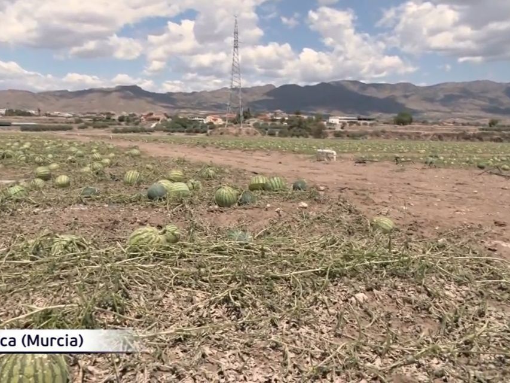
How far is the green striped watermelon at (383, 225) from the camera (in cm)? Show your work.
Endpoints: (373, 218), (393, 229)
Physical size ≈ 34.1 cm
Size in pixels = sqrt((393 - 373)^2 + (229 - 218)^2) = 23 px
Focal length ≈ 470 px
Depth = focal length * physical size / size in pixels = 470 * 34.1 / 23 = 696.8 cm
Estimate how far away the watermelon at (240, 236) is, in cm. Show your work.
Endpoints: (228, 233), (252, 239)
Physical size ≈ 30.0 cm
Size in pixels = sqrt((252 - 228)^2 + (239 - 233)^2) = 25 px
Depth = focal length * physical size / size in pixels = 470 * 30.0 / 25 = 564.0 cm
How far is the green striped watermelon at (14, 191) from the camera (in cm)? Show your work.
Endpoints: (4, 192), (27, 191)
Physical size ≈ 40.9 cm
Size in pixels = sqrt((27 - 4)^2 + (192 - 191)^2) = 23 px
Depth = focal length * physical size / size in pixels = 470 * 40.9 / 23 = 835.8 cm
